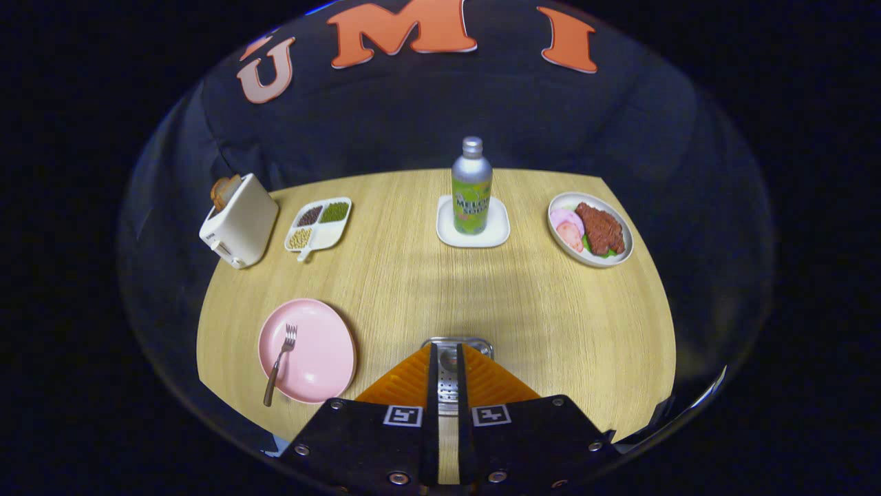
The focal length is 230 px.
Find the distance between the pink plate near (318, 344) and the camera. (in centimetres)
It's 29.5 centimetres away.
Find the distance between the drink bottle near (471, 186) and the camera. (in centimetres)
It's 29.7 centimetres away.
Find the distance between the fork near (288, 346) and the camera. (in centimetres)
It's 28.9 centimetres away.
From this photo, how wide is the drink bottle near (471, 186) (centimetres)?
It's about 5.6 centimetres across.
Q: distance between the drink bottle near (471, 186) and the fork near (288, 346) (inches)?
Roughly 16.5 inches.
